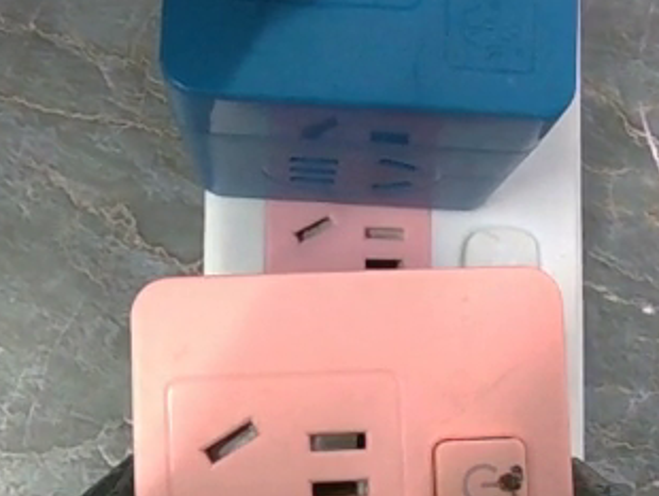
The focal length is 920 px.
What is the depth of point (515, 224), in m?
0.183
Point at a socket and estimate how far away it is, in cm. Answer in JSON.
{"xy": [347, 399], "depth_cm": 12.1}
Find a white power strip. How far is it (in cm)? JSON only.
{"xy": [524, 230], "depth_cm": 18.4}
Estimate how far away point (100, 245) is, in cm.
20.9
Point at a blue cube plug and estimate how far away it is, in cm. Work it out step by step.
Position in the image: (373, 90)
Opposite edges: (164, 32), (577, 32)
Span in pixels = 577 - 164 = 413 px
Actual span: about 5.8 cm
Distance from the camera = focal length * actual span / span in pixels = 920 * 5.8 / 413 = 12.9 cm
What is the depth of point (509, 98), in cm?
12.9
